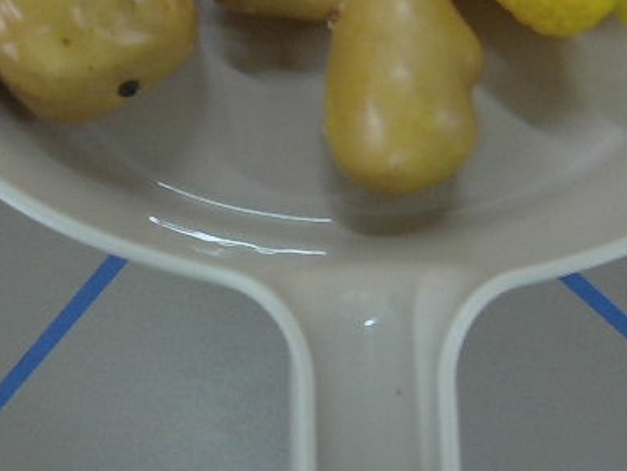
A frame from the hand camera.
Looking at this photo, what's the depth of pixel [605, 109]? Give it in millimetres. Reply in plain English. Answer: The depth is 189 mm.
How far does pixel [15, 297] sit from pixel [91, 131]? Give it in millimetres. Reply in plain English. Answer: 268 mm
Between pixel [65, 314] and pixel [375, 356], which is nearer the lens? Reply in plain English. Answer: Closer: pixel [375, 356]
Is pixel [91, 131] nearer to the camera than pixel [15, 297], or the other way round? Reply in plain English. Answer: Closer: pixel [91, 131]
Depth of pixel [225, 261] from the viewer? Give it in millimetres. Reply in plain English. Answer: Maybe 144 mm.
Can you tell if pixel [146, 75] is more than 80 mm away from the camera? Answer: yes
